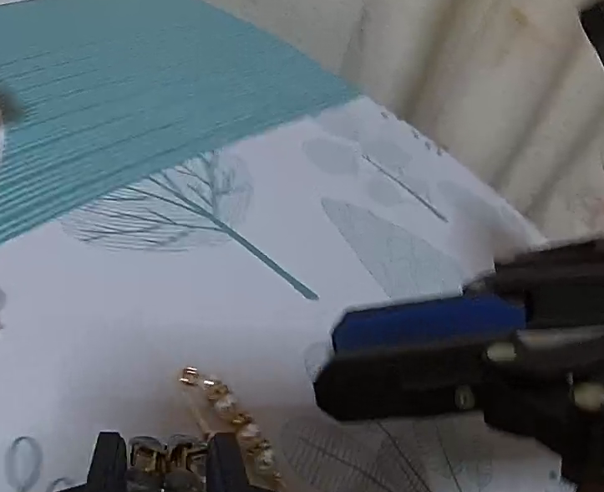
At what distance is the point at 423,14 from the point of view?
1.254 ft

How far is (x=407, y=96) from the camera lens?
0.416 m

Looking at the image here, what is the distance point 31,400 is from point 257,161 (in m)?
0.160

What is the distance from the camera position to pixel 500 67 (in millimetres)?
346

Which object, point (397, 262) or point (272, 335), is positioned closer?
point (272, 335)

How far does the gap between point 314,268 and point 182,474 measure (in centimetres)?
10.7

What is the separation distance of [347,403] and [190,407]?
0.046 metres

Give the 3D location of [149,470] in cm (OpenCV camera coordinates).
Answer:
(-3.6, 5.6, 11.5)

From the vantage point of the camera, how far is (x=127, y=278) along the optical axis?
166 millimetres

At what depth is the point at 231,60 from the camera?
1.096 feet

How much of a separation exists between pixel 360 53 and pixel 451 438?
0.352 metres

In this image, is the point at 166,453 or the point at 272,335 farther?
the point at 272,335

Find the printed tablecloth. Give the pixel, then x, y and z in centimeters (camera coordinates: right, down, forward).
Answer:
(370, 221), at (3.3, -1.2, 24.8)

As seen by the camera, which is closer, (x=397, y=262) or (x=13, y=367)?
(x=13, y=367)

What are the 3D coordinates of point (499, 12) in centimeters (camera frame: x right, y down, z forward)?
(15.5, -17.1, 33.3)

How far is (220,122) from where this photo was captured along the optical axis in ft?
0.867

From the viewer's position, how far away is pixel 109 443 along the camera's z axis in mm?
101

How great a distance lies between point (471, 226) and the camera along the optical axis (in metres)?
0.291
